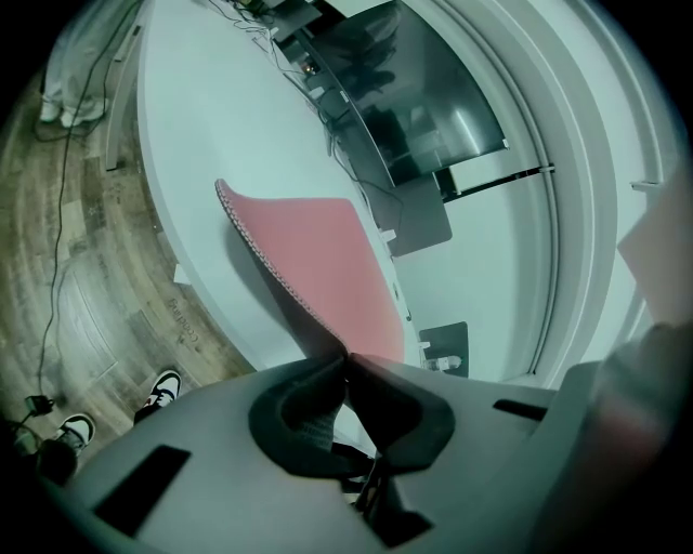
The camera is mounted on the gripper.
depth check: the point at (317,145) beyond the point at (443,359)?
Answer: Nope.
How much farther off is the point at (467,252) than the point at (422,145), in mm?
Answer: 451
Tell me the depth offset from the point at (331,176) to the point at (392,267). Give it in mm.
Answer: 294
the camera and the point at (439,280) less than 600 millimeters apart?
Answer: Nope.
